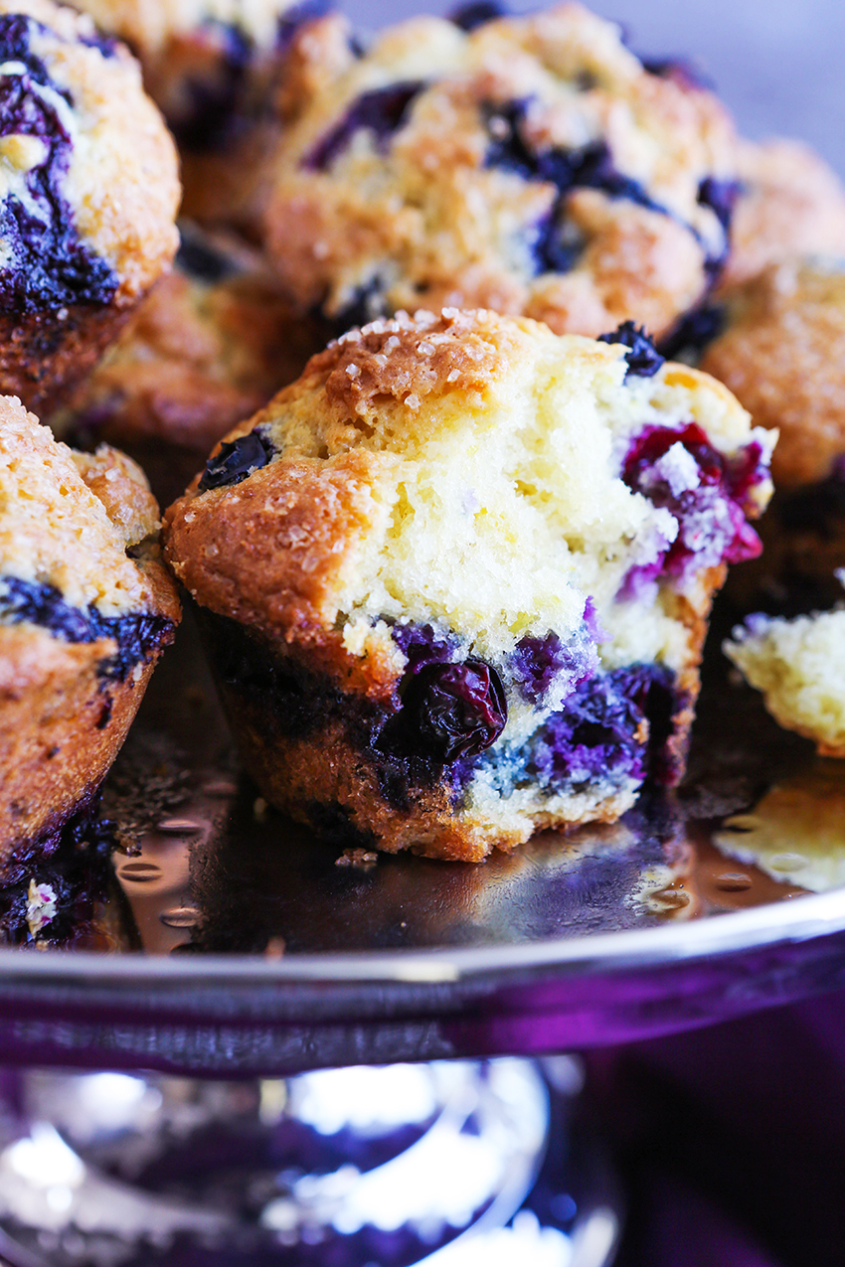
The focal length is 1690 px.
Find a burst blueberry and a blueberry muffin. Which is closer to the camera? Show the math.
Burst blueberry: at (366, 119), depth ≈ 24.4 cm
Blueberry muffin: at (467, 578), depth ≈ 18.3 cm
Compare the depths: 18.3 < 24.4
Closer: blueberry muffin
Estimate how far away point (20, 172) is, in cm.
19.2
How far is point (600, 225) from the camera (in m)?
0.234
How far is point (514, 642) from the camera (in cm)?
18.5
